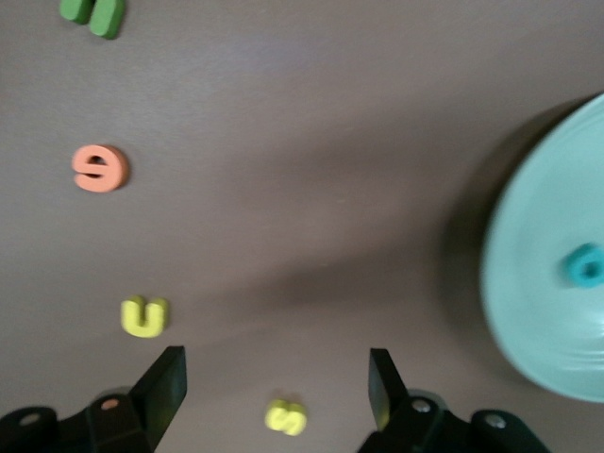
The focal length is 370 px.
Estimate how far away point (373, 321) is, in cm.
23.6
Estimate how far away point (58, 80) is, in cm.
19.1
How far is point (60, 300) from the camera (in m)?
0.225
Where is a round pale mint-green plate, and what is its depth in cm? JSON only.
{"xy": [544, 316], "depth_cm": 23.2}
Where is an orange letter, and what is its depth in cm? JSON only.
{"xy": [101, 165], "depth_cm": 19.6}
